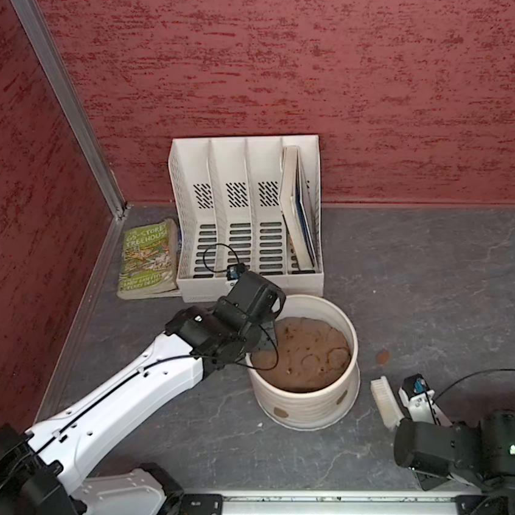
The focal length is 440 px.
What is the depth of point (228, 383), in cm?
91.3
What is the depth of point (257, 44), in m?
0.913
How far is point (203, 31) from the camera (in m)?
0.893
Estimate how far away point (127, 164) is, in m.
1.171
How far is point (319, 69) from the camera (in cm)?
95.9
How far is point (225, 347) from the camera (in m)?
0.551
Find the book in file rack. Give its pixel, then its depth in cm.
(299, 196), 90.6 cm
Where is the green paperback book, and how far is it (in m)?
(147, 269), 1.048 m
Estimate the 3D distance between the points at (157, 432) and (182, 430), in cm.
4.6
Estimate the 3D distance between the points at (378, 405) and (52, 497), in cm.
52.2
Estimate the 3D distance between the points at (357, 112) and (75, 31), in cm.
61.8
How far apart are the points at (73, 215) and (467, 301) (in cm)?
96.3
